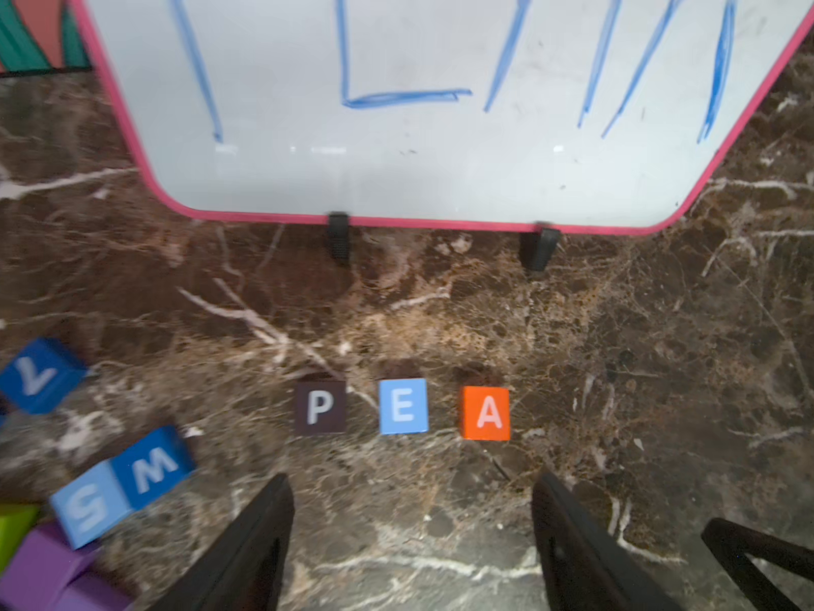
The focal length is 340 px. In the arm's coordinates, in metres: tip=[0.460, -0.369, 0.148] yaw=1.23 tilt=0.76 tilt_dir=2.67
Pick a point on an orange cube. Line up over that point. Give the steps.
Orange cube: at (485, 425)
Where the gripper would land: (385, 441)
Error right in the image ≈ 0.062 m
Error up in the image ≈ 0.009 m
Image right, in the arm's axes = (cos(yaw), sin(yaw)) = (cos(1.23), sin(1.23)) = (0.334, 0.942)
Image up, in the arm's axes = (-sin(yaw), cos(yaw)) = (-0.942, 0.334)
Move = error right * image right + error up * image up = 0.062 * (0.334, 0.942) + 0.009 * (-0.942, 0.334) = (0.012, 0.061) m
Goal = tip + move = (0.460, -0.369) + (0.012, 0.061) = (0.472, -0.308) m
Length of the move = sqrt(0.012^2 + 0.061^2) = 0.062 m
Lined up already (within 0.02 m)? 0.062 >= 0.02, so no
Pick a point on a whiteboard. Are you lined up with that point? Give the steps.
Whiteboard: at (386, 111)
Where the gripper would land: (385, 441)
Error right in the image ≈ -0.007 m
Error up in the image ≈ 0.162 m
Image right, in the arm's axes = (cos(yaw), sin(yaw)) = (cos(1.23), sin(1.23)) = (0.334, 0.942)
Image up, in the arm's axes = (-sin(yaw), cos(yaw)) = (-0.942, 0.334)
Move = error right * image right + error up * image up = -0.007 * (0.334, 0.942) + 0.162 * (-0.942, 0.334) = (-0.155, 0.048) m
Goal = tip + move = (0.460, -0.369) + (-0.155, 0.048) = (0.305, -0.321) m
Length of the move = sqrt((-0.155)^2 + 0.048^2) = 0.162 m
Lined up (within 0.02 m)? 0.162 >= 0.02, so no
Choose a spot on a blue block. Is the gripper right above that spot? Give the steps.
Blue block: at (37, 380)
Where the gripper would land: (385, 441)
Error right in the image ≈ -0.197 m
Error up in the image ≈ 0.033 m
Image right, in the arm's axes = (cos(yaw), sin(yaw)) = (cos(1.23), sin(1.23)) = (0.334, 0.942)
Image up, in the arm's axes = (-sin(yaw), cos(yaw)) = (-0.942, 0.334)
Move = error right * image right + error up * image up = -0.197 * (0.334, 0.942) + 0.033 * (-0.942, 0.334) = (-0.097, -0.175) m
Goal = tip + move = (0.460, -0.369) + (-0.097, -0.175) = (0.363, -0.544) m
Length of the move = sqrt((-0.097)^2 + (-0.175)^2) = 0.200 m
Lined up (within 0.02 m)? 0.200 >= 0.02, so no
